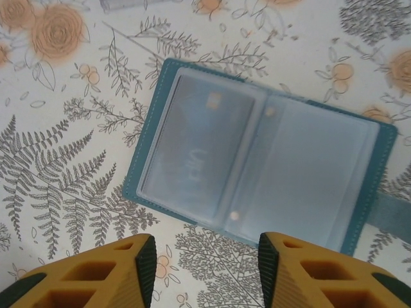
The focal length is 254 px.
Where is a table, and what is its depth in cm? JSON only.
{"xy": [64, 160], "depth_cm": 19.1}
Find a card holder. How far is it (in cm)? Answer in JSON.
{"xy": [257, 160], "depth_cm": 16.5}
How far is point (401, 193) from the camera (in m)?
0.161
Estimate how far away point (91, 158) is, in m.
0.189
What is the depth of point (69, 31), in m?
0.194
